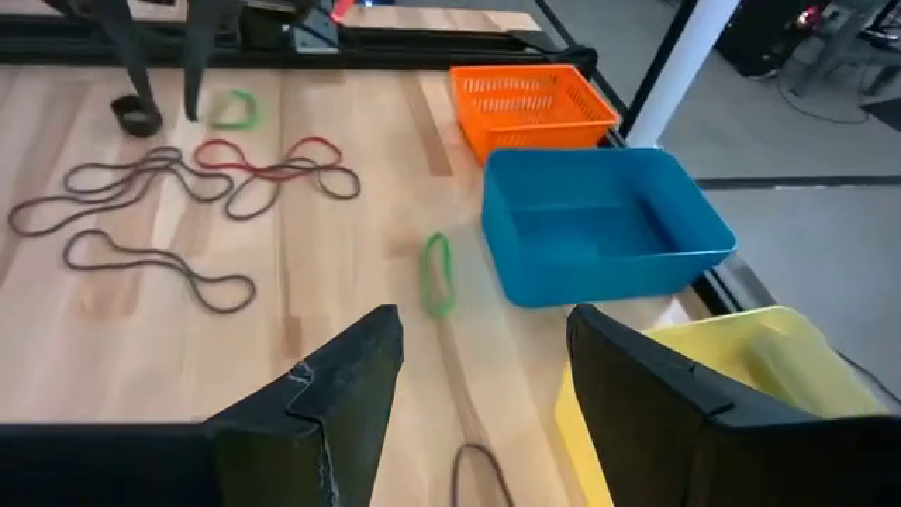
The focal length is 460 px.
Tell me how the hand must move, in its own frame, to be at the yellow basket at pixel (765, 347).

right 22.4 cm / down 13.0 cm / forward 19.5 cm

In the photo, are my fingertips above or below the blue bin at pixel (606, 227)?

below

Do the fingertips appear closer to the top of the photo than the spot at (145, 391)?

yes

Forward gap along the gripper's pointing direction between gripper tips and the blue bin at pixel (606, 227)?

approx. 32.4 cm

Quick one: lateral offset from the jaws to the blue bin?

right 14.0 cm

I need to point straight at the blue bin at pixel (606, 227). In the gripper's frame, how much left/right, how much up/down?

right 14.0 cm / down 7.9 cm

